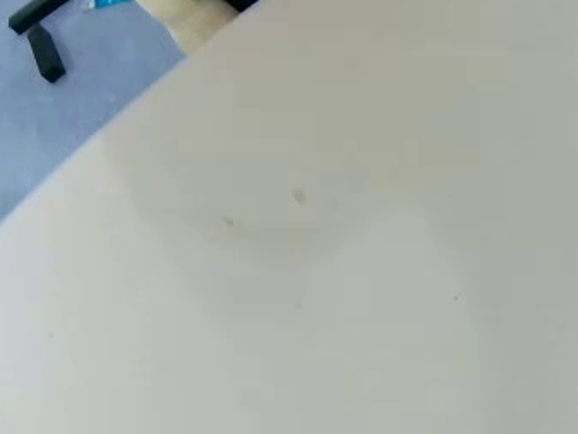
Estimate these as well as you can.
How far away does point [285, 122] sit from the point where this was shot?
48.3 cm or so.

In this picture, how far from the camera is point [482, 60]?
43.8 cm or so.

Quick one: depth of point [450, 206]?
41.2 cm or so.

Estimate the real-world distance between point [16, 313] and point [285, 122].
Looks like 30.0 cm.

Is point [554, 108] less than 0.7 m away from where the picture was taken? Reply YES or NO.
YES.

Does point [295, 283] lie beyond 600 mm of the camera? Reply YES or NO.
NO.

